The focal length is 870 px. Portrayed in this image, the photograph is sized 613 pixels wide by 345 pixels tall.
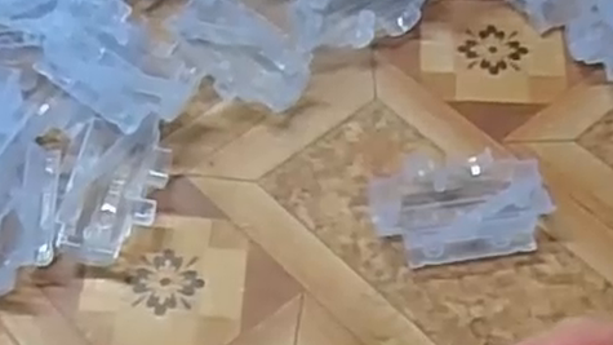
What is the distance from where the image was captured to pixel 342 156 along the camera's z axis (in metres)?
0.374

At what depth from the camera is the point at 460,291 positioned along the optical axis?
0.344 meters

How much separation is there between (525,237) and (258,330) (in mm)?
112

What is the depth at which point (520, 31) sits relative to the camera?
40.9cm

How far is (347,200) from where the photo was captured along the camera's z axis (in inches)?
14.32

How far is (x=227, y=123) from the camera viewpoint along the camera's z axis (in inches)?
15.17

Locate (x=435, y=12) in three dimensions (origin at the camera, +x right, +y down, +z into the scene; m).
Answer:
(0.061, -0.076, 0.415)

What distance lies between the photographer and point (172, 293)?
34.1cm

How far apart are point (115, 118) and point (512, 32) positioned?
7.38 inches

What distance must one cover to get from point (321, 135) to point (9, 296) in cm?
14.6

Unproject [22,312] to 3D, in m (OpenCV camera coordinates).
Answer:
(-0.112, 0.055, 0.338)

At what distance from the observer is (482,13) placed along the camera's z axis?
415 mm

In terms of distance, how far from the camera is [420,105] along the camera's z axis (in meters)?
0.388

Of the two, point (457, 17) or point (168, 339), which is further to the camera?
point (457, 17)

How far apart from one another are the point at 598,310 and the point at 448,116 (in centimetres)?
10.2

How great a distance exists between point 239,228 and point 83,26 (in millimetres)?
111

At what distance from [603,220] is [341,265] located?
10.9 cm

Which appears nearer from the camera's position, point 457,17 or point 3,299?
point 3,299

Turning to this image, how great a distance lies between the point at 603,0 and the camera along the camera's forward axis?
1.297 feet

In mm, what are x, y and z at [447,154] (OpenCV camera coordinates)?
(60, -8, 373)

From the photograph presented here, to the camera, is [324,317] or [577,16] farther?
[577,16]
